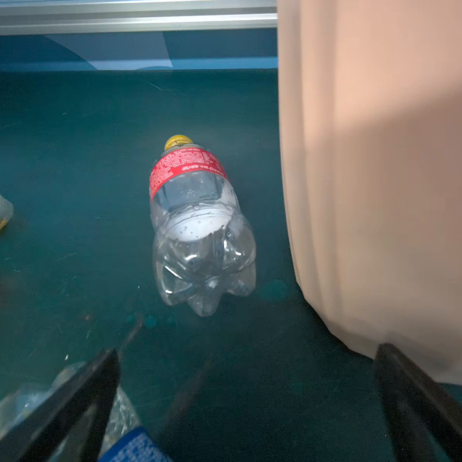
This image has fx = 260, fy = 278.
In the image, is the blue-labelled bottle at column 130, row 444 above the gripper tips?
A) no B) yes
A) no
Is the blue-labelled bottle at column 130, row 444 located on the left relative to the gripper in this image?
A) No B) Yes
B) Yes
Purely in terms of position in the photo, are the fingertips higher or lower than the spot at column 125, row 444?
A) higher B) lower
A) higher
